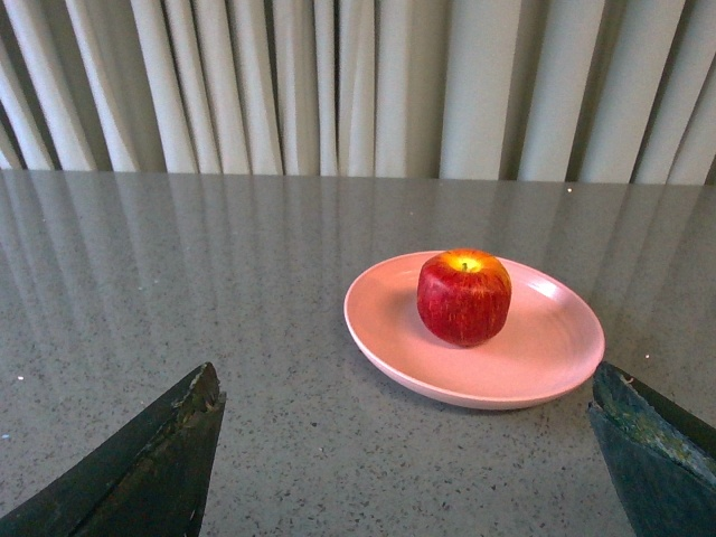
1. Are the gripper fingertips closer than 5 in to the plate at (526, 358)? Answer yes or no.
No
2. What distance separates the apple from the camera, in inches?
11.9 in
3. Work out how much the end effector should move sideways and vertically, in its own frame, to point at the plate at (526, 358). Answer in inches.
Right 4.6 in; down 5.8 in
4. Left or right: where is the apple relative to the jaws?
Right
